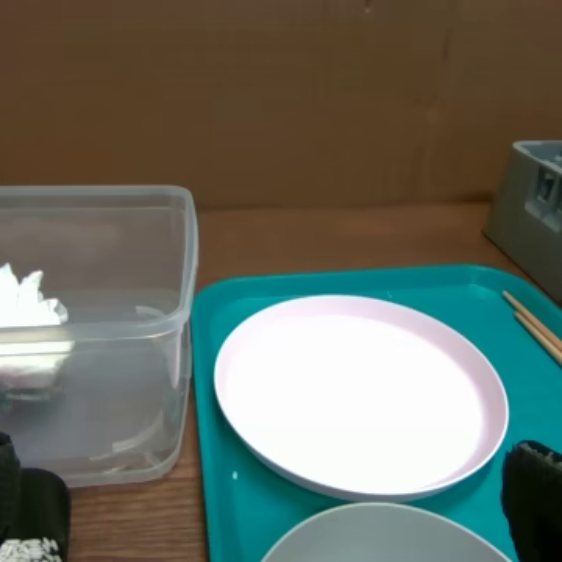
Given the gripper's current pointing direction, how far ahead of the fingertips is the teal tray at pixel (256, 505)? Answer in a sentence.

Along the tool axis, the teal tray at pixel (256, 505) sits beyond the tool tip by 12 centimeters.

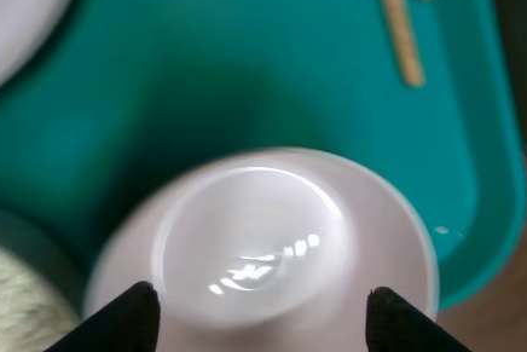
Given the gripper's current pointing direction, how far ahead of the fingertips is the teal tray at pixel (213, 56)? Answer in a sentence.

Along the tool axis, the teal tray at pixel (213, 56) sits beyond the tool tip by 9 centimeters.

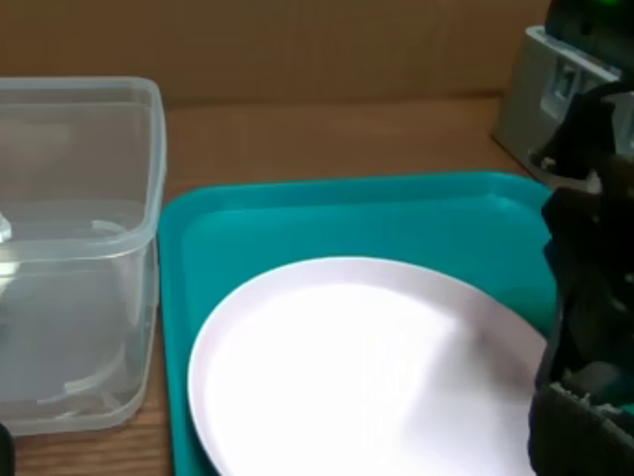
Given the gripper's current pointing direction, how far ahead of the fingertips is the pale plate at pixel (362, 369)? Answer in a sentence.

Along the tool axis, the pale plate at pixel (362, 369) sits beyond the tool tip by 17 centimeters.

